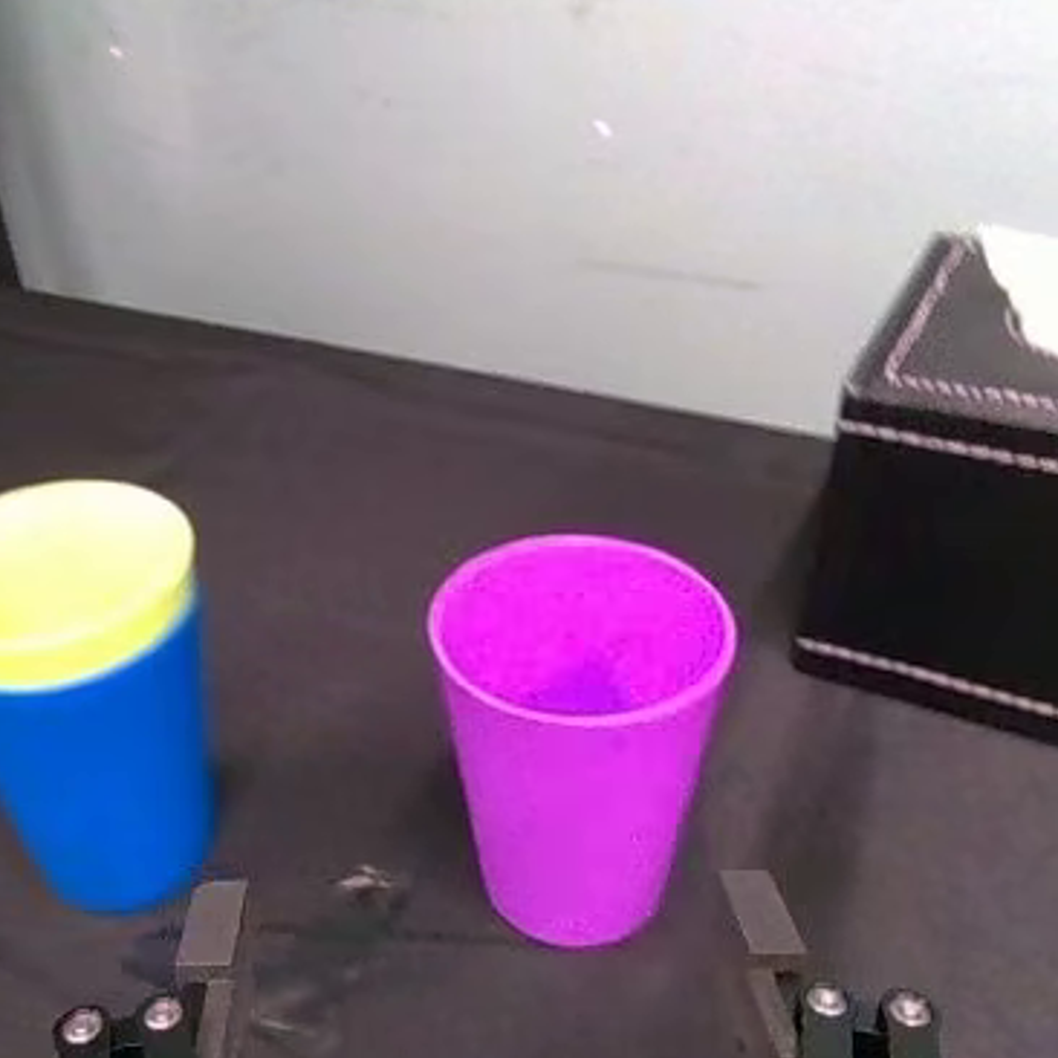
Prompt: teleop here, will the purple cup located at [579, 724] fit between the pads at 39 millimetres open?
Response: No

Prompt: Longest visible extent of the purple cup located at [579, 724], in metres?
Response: 0.092 metres

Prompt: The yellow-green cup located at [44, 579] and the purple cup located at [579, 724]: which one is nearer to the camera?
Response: The purple cup

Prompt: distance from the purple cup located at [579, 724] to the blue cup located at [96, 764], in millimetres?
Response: 105 millimetres

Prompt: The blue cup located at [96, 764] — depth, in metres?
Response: 0.247 metres

